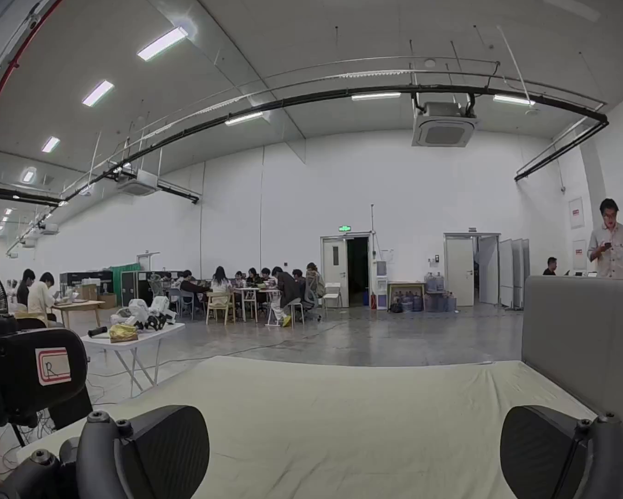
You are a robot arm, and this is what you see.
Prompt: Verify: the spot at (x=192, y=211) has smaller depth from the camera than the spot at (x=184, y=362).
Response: no

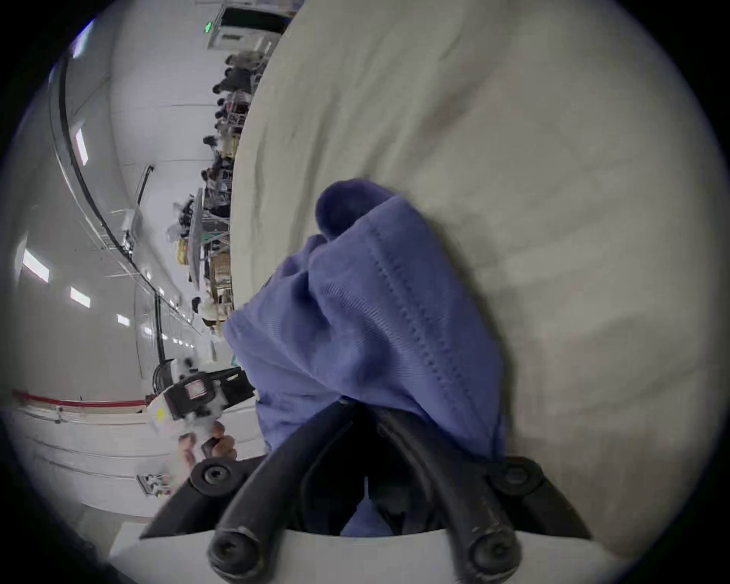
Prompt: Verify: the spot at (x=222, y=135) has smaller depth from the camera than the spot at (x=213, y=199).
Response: yes

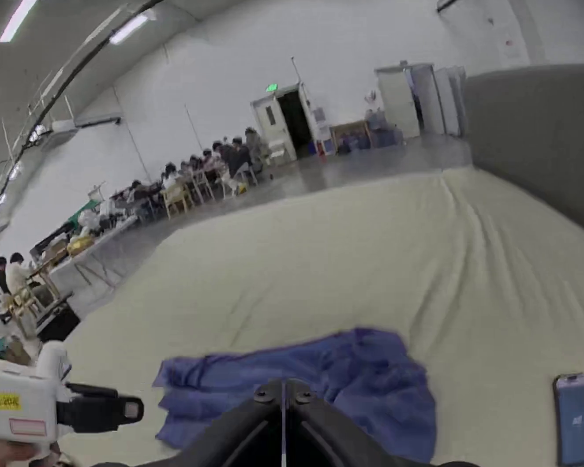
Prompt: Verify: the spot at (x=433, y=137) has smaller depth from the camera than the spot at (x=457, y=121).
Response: no

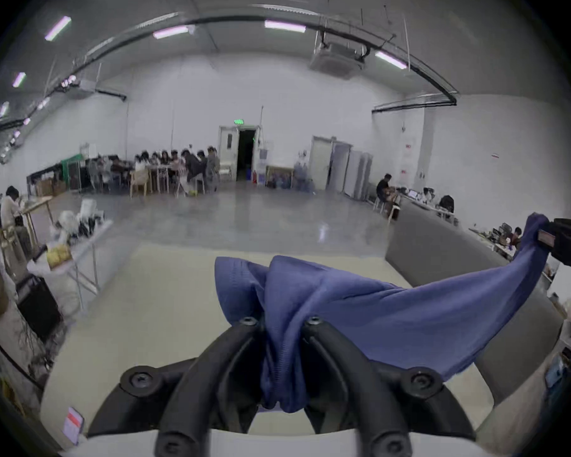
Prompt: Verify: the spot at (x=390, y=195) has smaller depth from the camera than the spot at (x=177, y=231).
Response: no

